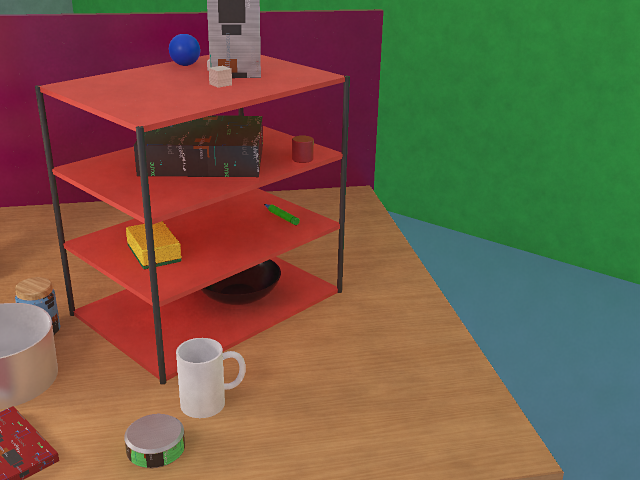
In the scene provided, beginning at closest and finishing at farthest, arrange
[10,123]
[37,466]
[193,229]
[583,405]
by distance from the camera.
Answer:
[37,466], [193,229], [10,123], [583,405]

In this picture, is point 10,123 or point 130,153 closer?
point 130,153

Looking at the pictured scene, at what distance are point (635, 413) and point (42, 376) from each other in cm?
179.6

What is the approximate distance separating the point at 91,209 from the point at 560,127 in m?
1.91

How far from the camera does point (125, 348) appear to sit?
51.65 inches

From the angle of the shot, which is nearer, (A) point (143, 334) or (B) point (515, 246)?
(A) point (143, 334)

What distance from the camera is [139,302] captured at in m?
1.45

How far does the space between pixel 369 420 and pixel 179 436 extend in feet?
0.96

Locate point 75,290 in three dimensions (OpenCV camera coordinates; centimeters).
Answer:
(-49.3, 10.2, 150.5)

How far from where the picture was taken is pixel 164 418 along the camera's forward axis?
110.8 cm

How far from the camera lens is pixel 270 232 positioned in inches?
55.54

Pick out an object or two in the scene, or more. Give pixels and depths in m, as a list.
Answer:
- sponge (162, 244): 1.278 m
- cube (220, 76): 1.235 m

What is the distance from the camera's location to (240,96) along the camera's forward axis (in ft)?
3.92

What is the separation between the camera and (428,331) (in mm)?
1394

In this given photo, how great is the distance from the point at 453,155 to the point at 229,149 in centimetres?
217.0

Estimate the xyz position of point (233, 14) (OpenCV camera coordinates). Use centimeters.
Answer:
(-14.5, -37.7, 124.9)

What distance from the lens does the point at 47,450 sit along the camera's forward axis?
3.516ft

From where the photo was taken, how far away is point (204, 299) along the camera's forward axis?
146.6 centimetres
